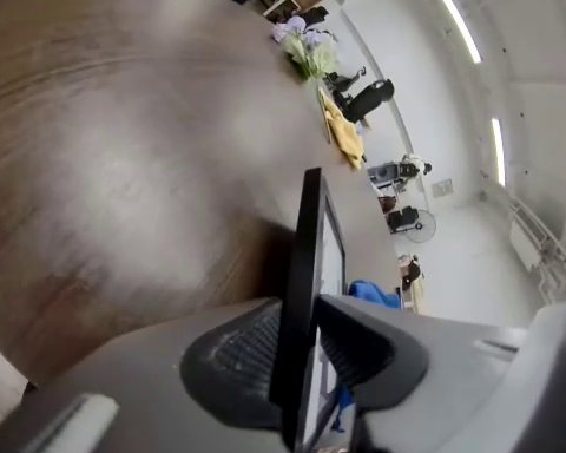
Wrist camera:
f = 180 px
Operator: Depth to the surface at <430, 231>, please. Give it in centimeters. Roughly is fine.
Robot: About 333 cm
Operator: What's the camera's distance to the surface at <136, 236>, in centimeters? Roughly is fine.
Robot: About 8 cm
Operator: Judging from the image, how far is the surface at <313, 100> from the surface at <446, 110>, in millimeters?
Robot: About 4480 mm
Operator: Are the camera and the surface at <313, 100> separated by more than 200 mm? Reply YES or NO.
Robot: YES
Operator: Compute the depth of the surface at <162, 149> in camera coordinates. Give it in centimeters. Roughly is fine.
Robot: About 9 cm
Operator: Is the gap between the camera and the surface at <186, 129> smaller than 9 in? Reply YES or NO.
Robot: YES
